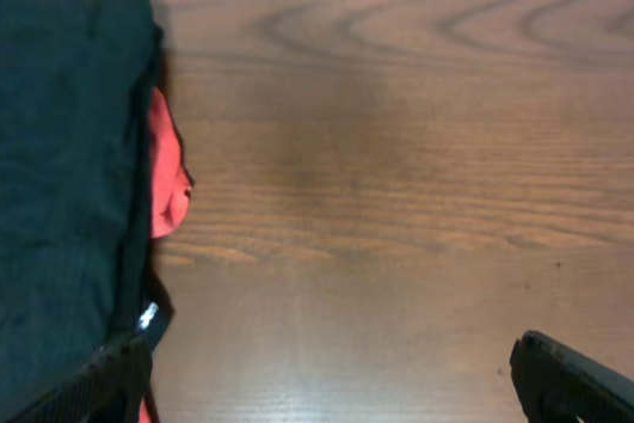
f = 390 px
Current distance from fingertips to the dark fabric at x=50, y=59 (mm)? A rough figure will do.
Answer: 367 millimetres
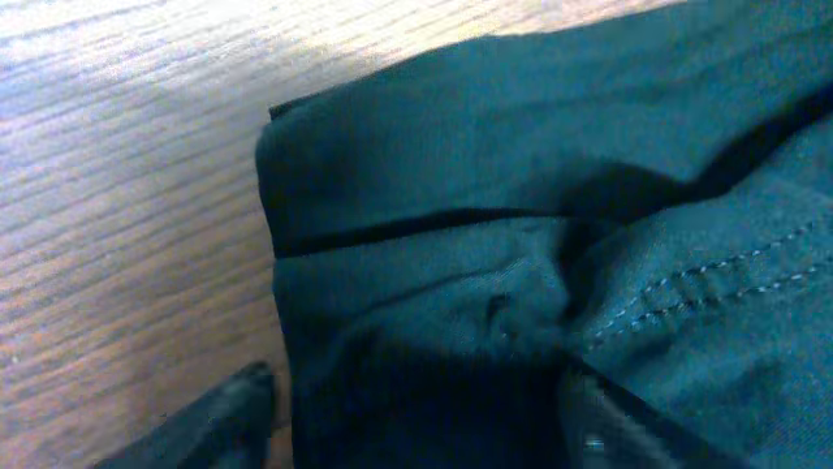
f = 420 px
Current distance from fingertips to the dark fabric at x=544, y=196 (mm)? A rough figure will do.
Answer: 61 millimetres
